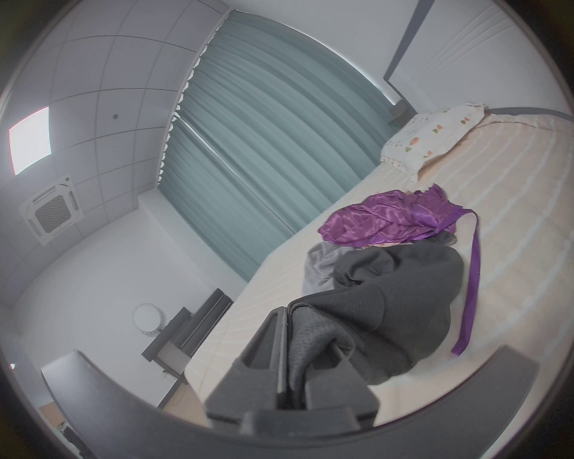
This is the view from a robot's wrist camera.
Operator: Identify the one closer to the camera: the surface at (322,140) or the surface at (213,230).
Robot: the surface at (322,140)
Operator: Let me know how far beyond the surface at (373,203) the surface at (258,222) sits along the viewing direction.
Robot: 166 cm
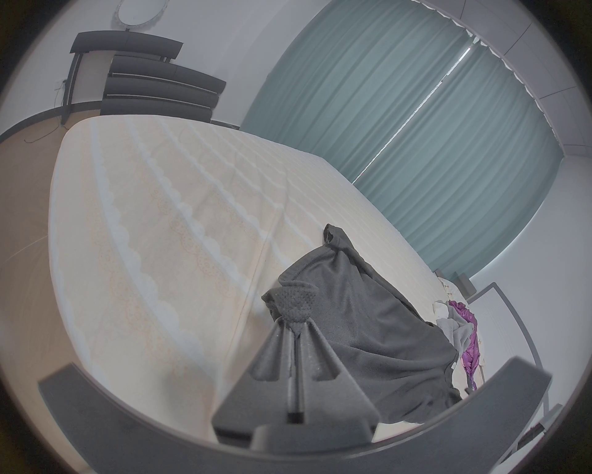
Operator: Identify the one closer to the camera: the surface at (197,191) or the surface at (349,244).
Robot: the surface at (197,191)
